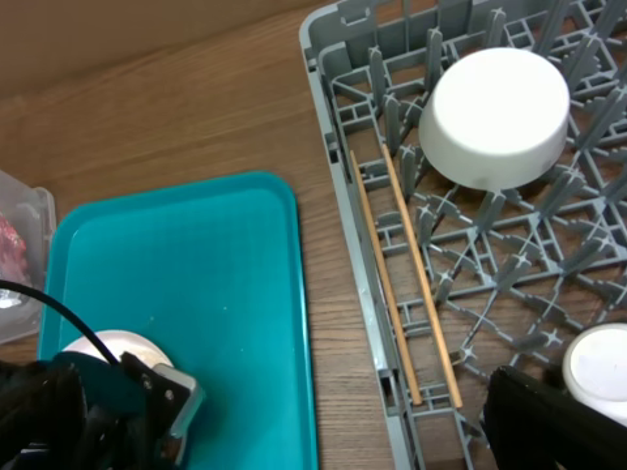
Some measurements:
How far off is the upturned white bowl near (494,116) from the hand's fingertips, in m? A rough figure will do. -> My estimate: 0.31 meters.
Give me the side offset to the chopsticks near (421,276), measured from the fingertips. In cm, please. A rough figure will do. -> Roughly 12 centimeters to the right for the chopsticks near (421,276).
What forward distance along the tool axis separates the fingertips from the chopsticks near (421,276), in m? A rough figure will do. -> Around 0.25 meters forward.
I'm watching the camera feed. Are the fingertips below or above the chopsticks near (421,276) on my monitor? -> The fingertips appear below the chopsticks near (421,276) in the shot.
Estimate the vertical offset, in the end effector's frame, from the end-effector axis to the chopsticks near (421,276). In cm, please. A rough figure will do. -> In the gripper's own frame, the vertical correction needed to align with the chopsticks near (421,276) is 11 centimeters down.
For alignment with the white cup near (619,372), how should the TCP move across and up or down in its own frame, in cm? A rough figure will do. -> The sideways and vertical offset from the gripper's axis to the white cup near (619,372) is 19 centimeters to the right and 10 centimeters down.
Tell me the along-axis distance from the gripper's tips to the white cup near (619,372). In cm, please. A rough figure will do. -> 11 centimeters more.
